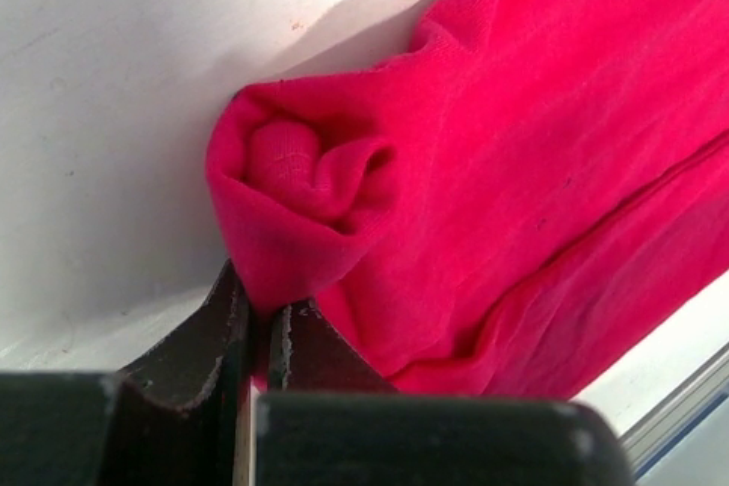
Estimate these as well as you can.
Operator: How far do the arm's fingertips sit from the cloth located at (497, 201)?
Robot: 0.081 metres.
